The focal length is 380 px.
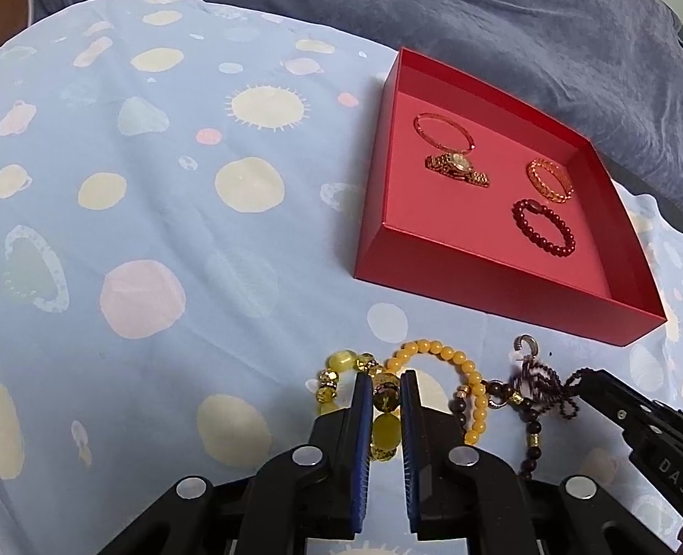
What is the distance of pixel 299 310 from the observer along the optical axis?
0.654 feet

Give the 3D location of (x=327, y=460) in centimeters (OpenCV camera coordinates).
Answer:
(-0.4, 4.1, 7.8)

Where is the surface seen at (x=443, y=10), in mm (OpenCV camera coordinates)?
(231, -666, 749)

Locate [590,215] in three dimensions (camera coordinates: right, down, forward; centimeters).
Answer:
(25.6, -6.6, 33.0)

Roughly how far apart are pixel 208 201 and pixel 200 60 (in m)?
0.188

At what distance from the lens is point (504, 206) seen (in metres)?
0.299

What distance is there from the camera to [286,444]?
16.0 cm

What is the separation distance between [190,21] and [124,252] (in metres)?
0.330

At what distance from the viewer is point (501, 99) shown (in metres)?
0.335

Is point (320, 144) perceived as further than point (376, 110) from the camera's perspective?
No

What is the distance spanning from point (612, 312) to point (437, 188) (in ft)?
0.529

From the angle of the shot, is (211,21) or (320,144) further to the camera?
(211,21)

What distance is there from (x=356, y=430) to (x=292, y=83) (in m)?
0.315

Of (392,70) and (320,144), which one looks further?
(392,70)

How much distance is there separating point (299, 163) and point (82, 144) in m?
0.166

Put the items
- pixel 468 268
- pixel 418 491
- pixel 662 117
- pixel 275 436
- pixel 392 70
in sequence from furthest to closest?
pixel 662 117 → pixel 392 70 → pixel 468 268 → pixel 275 436 → pixel 418 491

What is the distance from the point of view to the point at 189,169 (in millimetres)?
229

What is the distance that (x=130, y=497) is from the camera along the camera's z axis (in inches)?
4.97

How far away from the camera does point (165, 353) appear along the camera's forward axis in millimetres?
167

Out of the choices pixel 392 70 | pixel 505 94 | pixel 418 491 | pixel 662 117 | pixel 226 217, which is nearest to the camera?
pixel 418 491

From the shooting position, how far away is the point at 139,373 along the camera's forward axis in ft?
0.517

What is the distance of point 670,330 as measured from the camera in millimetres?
290

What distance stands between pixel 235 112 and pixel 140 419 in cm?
22.8
